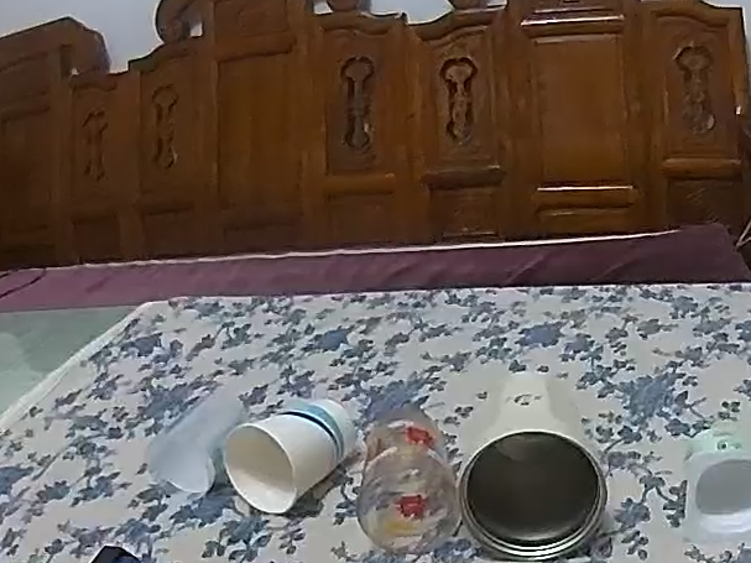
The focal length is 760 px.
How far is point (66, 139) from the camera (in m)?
1.734
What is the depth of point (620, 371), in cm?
70.2
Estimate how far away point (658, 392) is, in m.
0.660
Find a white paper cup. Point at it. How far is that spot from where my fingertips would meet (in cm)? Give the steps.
Where the fingertips would meet: pixel (464, 555), depth ≈ 12.9 cm
White paper cup: pixel (280, 458), depth ≈ 52.5 cm
Forward = object depth − fingertip depth = 52.5 − 12.9 = 39.6 cm
Right of the fingertips ≈ -12.6 cm
Down from the fingertips ≈ 4.3 cm
Total distance = √(forward² + right² + down²) = √(39.6² + (-12.6)² + 4.3²) = 41.8 cm
